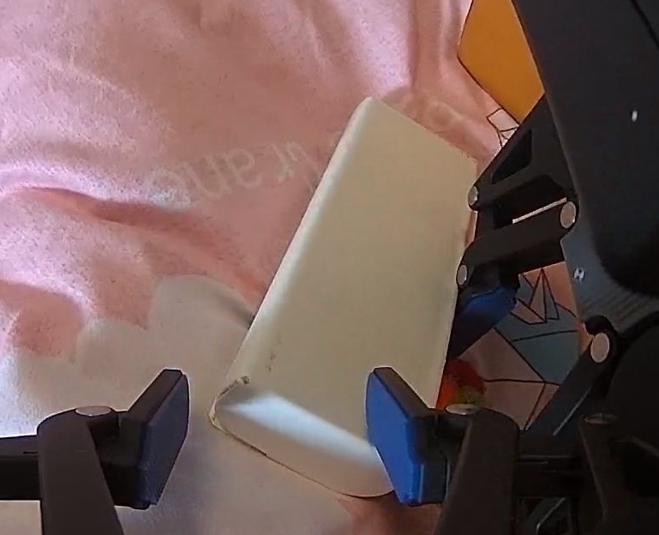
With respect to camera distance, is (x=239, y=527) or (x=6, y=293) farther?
(x=6, y=293)

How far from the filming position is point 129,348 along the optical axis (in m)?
0.172

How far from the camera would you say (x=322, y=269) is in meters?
0.190

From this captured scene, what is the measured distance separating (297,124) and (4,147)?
116 mm

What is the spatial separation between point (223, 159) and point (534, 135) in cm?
10.8

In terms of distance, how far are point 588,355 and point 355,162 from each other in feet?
0.374

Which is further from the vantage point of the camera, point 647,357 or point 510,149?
point 510,149

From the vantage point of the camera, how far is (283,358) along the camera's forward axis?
16.6cm

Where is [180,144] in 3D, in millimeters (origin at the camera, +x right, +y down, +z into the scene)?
(-52, -43, 217)

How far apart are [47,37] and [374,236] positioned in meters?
0.144

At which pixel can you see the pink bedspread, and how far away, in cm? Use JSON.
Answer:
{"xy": [22, 45], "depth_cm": 21.3}

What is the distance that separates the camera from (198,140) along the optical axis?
0.222 meters

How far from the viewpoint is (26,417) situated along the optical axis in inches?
5.87

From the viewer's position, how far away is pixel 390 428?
0.406 ft

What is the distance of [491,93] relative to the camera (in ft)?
0.978

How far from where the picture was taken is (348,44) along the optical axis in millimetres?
282

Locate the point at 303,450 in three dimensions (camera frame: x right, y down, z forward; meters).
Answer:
(-0.006, 0.049, 0.166)

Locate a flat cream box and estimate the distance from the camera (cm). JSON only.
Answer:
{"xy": [365, 285], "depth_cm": 19.4}

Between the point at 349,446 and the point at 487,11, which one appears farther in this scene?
the point at 487,11

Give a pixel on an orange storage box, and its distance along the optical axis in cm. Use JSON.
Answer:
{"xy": [502, 37], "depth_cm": 26.9}
